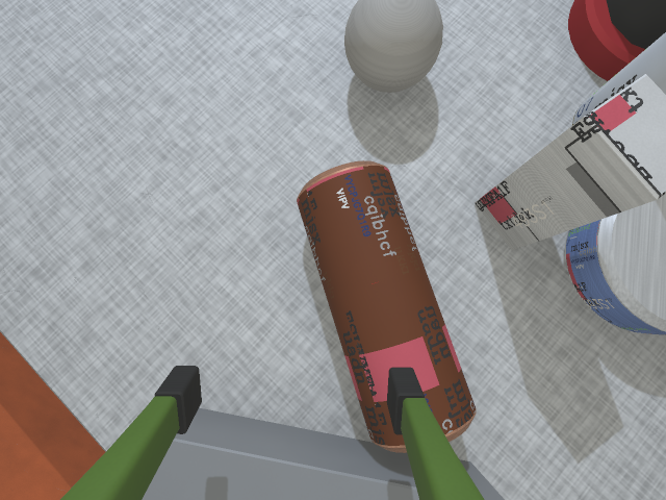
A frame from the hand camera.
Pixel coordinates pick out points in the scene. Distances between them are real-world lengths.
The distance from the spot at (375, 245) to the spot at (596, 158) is 3.5in.
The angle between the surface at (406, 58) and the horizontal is 61 degrees.
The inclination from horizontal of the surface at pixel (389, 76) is 81 degrees.
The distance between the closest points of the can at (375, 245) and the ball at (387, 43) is 2.1in.
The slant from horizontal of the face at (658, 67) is 90 degrees.
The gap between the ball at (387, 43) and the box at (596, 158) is 3.0in.
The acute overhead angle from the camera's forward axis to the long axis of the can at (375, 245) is 14 degrees.
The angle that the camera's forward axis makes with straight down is 10 degrees.
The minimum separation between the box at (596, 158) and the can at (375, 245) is 2.0in.
